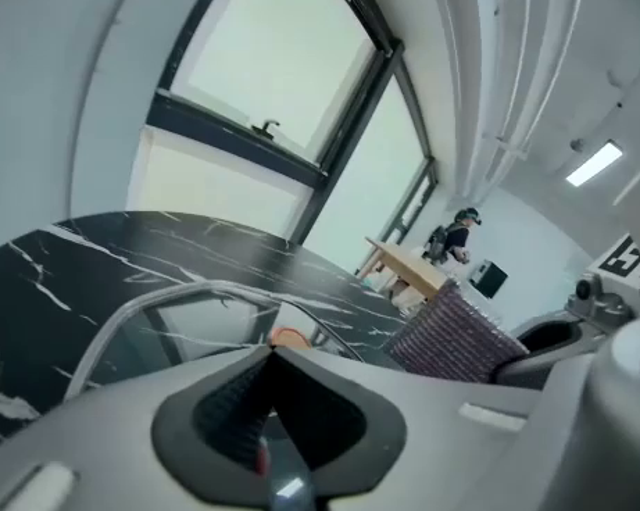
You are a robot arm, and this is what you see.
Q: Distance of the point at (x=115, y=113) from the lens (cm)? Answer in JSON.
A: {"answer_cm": 16.5}
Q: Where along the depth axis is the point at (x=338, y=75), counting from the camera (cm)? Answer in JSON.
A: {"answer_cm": 81.4}
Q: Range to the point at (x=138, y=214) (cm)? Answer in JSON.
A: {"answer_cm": 26.9}
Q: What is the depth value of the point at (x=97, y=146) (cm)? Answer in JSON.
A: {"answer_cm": 17.0}
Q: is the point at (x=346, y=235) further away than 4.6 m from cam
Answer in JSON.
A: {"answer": false}
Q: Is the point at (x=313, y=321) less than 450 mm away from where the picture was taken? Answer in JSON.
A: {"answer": true}
